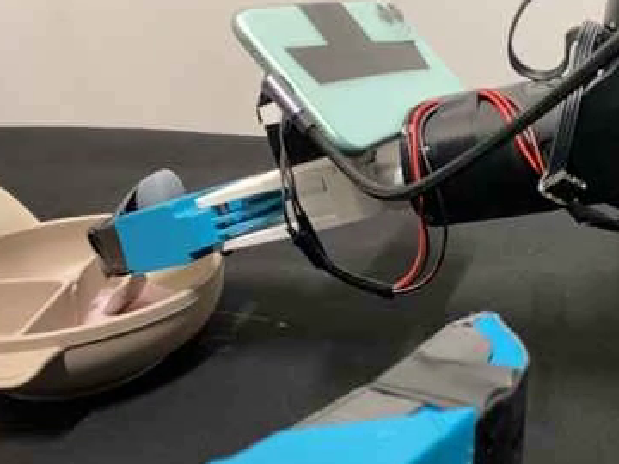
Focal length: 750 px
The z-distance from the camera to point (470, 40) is 26.4 inches.
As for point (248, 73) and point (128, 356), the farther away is point (248, 73).
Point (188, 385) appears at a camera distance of 16.6 inches.
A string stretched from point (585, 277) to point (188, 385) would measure 10.0 inches.
